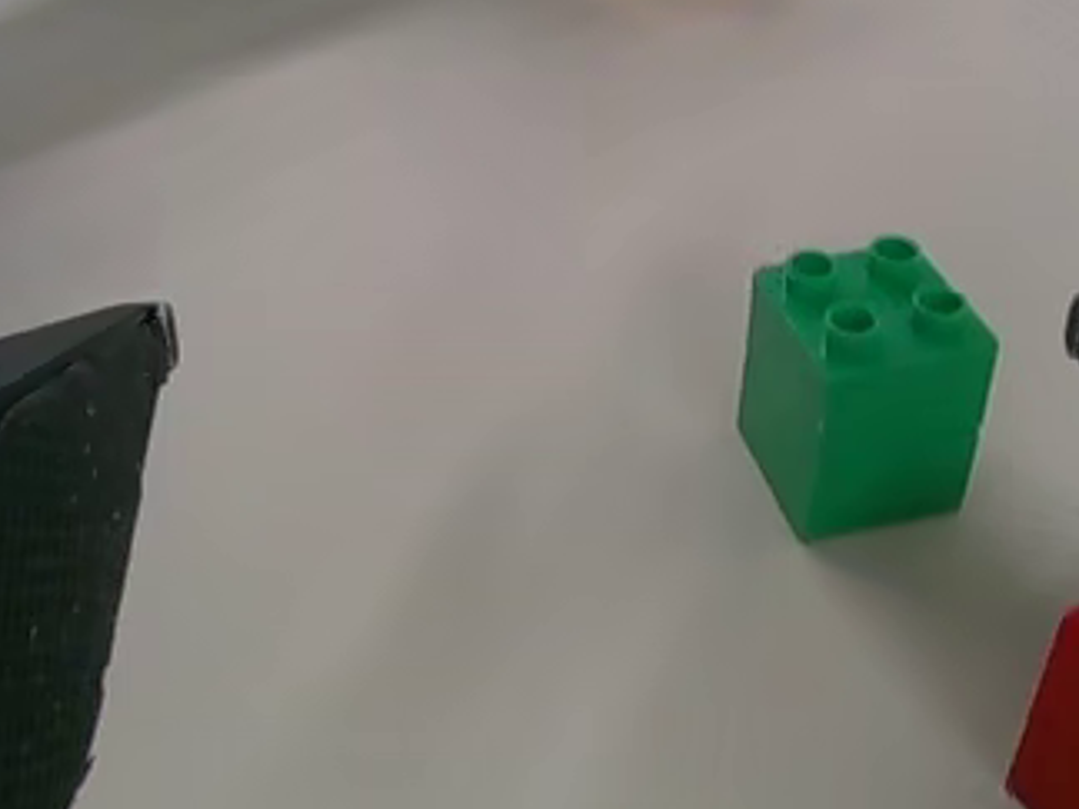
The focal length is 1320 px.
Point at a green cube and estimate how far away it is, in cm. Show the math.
Location: (870, 357)
Edges: (844, 255), (894, 520)
Apparent size = sqrt((894 - 844)**2 + (520 - 255)**2) = 270 px
Physical size ~ 4.7 cm
Distance = focal length * physical size / apparent size = 1320 * 4.7 / 270 = 23.0 cm
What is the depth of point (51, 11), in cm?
41.2
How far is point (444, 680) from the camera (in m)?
0.204
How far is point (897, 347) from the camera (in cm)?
21.6
